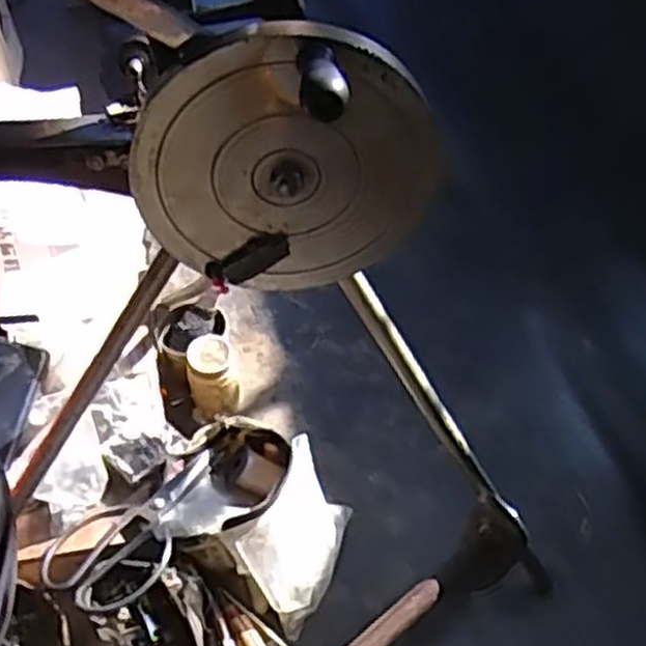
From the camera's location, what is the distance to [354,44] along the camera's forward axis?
1.334ft

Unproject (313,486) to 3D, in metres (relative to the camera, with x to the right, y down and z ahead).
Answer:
(-0.008, 0.139, 0.717)

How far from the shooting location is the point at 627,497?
0.874m

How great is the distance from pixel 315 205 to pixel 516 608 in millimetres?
460

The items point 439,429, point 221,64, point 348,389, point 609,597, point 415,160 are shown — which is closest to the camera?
point 221,64

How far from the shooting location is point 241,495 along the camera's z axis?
70.9cm

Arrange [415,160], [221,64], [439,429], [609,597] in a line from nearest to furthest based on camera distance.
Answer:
[221,64], [415,160], [439,429], [609,597]

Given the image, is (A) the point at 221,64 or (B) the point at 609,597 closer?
(A) the point at 221,64

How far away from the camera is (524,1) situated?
5.073 feet

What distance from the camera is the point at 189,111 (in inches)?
16.49

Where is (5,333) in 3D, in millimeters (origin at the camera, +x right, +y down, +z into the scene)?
(-280, 9, 727)

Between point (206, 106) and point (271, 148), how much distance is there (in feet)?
0.142

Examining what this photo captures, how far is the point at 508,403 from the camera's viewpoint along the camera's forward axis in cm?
90.8

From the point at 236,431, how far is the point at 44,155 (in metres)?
0.359

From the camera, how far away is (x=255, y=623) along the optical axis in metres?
0.707

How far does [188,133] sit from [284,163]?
55 millimetres

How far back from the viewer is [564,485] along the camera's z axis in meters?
0.857

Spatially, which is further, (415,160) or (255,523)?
(255,523)

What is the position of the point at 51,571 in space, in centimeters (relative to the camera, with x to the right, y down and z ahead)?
(-21.7, 19.9, 66.6)

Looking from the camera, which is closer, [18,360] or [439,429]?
[439,429]

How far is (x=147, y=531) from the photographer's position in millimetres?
679

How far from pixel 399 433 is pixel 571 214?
43.5cm

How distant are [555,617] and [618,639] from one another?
0.057 metres
